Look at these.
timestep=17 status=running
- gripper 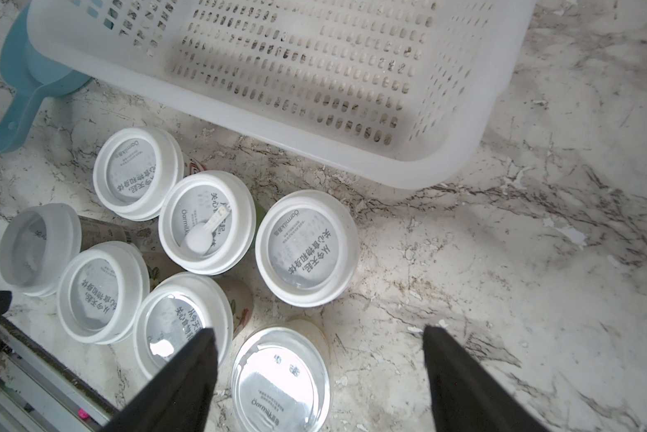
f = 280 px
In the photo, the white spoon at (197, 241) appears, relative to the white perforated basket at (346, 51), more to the left.
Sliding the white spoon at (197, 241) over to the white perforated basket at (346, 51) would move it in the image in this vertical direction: up.
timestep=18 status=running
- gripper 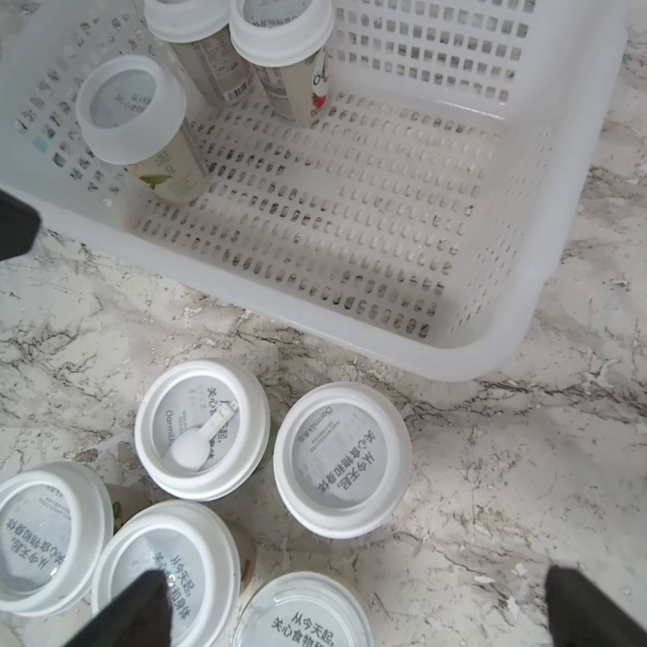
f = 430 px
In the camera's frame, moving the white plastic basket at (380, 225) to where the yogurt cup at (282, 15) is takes 7.0 centimetres to the left, 12.3 centimetres up and 3.8 centimetres back.
